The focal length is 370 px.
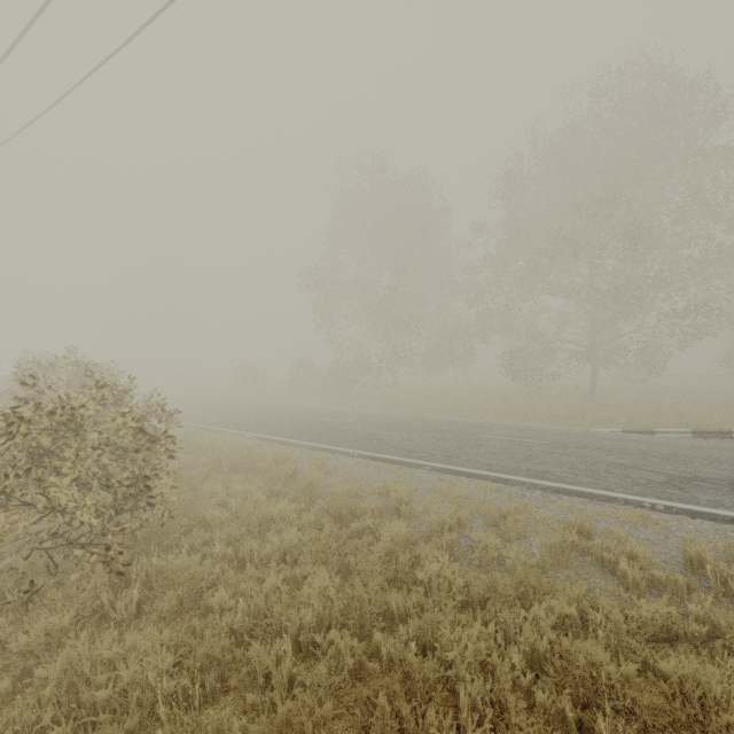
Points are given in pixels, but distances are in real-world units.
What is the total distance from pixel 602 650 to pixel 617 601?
6.05 ft

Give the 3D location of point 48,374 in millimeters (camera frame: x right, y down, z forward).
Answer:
(-9160, 215, 10562)

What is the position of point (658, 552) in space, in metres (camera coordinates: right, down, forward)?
(4.54, 2.88, 5.71)

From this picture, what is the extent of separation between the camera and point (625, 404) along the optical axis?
1877cm

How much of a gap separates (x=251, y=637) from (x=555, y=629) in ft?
11.7

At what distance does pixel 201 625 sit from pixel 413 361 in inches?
981

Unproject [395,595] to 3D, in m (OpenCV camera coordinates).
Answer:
(0.34, 2.79, 4.48)

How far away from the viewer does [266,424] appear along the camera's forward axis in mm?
16172

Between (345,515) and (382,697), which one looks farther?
(345,515)

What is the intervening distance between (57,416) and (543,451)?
1112cm

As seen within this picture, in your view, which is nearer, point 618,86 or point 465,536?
point 465,536

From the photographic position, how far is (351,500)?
6.69 meters

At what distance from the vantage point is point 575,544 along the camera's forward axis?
525 cm

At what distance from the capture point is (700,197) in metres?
20.2

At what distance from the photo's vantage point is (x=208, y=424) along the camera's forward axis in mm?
16812

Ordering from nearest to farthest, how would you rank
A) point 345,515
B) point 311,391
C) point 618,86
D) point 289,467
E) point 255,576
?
point 255,576, point 345,515, point 289,467, point 618,86, point 311,391

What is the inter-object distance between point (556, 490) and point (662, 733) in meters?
5.57

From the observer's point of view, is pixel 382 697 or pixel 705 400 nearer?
pixel 382 697

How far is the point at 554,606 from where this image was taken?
177 inches

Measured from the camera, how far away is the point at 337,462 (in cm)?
1093

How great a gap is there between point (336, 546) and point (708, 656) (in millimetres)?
4346

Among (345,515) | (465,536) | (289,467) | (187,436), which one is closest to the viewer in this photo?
(465,536)

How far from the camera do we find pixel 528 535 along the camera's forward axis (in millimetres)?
6332
